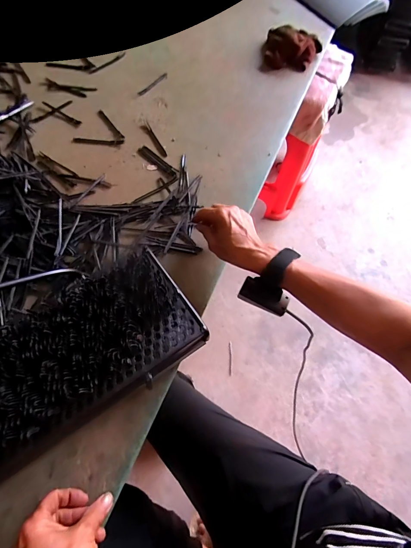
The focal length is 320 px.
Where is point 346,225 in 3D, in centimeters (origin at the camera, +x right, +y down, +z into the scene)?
(55.4, -19.3, 125.2)

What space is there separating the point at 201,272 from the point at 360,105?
1446 mm

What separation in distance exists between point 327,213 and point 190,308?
3.460ft

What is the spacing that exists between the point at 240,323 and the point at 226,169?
1.930 ft

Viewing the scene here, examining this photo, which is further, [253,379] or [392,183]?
[392,183]

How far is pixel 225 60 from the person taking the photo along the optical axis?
2.366 ft

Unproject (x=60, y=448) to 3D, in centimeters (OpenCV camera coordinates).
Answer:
(-17.8, 21.5, 39.0)

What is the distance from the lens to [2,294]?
452 millimetres

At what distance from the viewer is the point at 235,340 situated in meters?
1.032

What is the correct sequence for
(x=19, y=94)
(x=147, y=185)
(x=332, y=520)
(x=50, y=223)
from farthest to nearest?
(x=19, y=94) > (x=147, y=185) > (x=50, y=223) > (x=332, y=520)

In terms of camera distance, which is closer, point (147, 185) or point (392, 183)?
point (147, 185)

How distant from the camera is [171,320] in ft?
1.235

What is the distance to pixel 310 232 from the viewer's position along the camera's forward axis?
1.250m

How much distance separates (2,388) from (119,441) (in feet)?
0.524

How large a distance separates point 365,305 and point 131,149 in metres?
0.480

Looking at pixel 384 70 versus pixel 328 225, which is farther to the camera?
pixel 384 70

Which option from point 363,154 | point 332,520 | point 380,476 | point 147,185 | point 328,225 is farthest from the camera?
point 363,154

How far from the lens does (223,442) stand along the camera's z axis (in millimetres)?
448

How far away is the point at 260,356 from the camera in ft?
3.344

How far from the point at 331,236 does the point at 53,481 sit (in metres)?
1.163

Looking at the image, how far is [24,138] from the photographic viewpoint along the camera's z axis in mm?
590

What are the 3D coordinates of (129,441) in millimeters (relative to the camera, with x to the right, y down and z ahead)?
(-95, 210, 399)

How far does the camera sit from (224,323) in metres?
1.050
